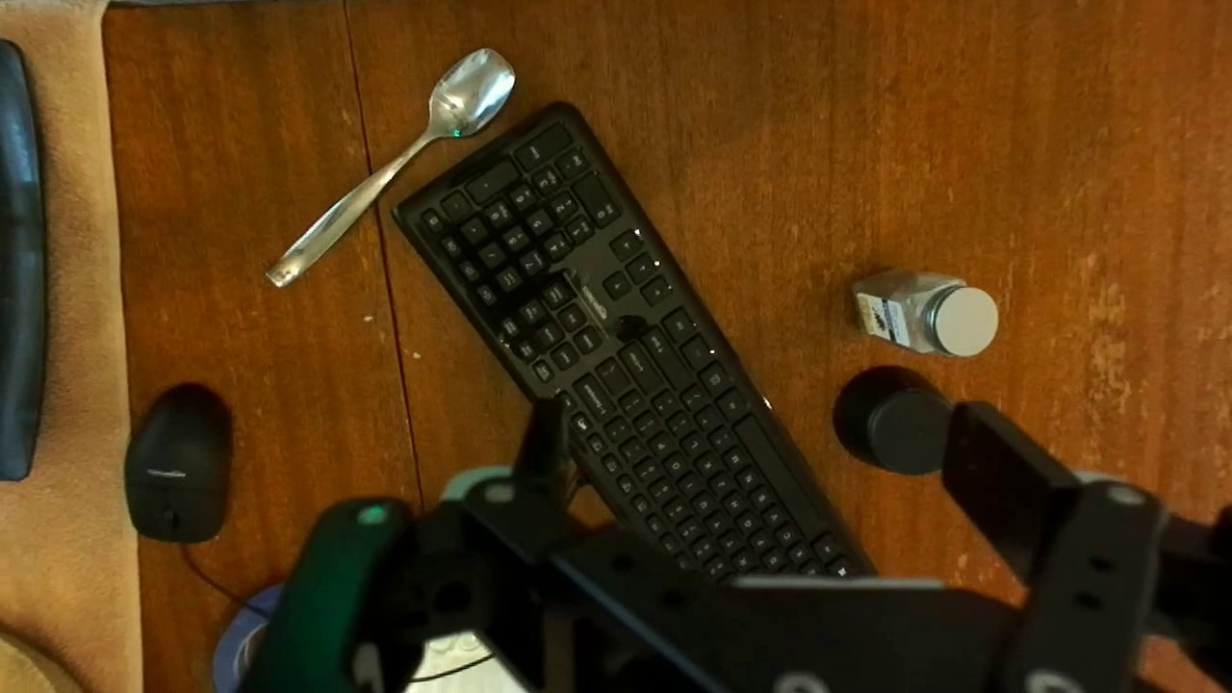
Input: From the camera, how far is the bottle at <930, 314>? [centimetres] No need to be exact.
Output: roughly 42 cm
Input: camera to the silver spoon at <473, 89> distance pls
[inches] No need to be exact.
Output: roughly 17 in
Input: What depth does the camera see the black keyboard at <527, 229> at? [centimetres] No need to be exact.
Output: roughly 46 cm
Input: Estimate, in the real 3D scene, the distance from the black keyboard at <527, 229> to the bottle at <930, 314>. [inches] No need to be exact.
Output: roughly 10 in
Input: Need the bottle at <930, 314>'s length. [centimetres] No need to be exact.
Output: roughly 10 cm
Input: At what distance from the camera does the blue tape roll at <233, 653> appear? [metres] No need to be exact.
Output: roughly 0.48 m
